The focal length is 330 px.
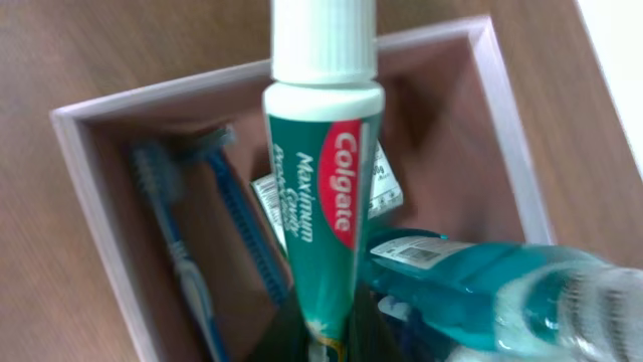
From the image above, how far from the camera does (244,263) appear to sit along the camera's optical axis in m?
0.212

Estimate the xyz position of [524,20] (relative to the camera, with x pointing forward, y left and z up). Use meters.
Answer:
(0.310, -0.198, 0.153)

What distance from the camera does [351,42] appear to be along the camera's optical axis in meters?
0.052

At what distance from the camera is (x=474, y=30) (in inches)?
6.79

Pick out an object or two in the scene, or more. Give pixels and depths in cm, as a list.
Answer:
- small carton (381, 191): 21.8 cm
- blue toothbrush (166, 212): 18.2 cm
- toothpaste tube (327, 212): 5.8 cm
- teal bottle (472, 293): 13.1 cm

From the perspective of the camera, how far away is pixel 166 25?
208 millimetres

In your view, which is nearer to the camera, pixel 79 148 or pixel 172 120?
pixel 79 148

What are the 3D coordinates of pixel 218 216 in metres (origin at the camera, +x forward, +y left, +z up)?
(0.209, 0.064, -0.024)

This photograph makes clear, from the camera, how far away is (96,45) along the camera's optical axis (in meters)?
0.194

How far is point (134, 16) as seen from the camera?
7.96 inches

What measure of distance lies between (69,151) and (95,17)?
5.35 inches

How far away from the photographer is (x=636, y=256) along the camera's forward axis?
336mm

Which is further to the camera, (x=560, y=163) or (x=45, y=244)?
(x=560, y=163)

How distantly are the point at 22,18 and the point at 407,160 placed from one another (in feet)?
0.849

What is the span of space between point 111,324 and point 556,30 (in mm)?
447

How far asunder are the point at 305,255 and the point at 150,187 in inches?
5.62

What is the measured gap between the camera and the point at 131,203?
14.2 centimetres

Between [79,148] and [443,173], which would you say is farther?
[443,173]
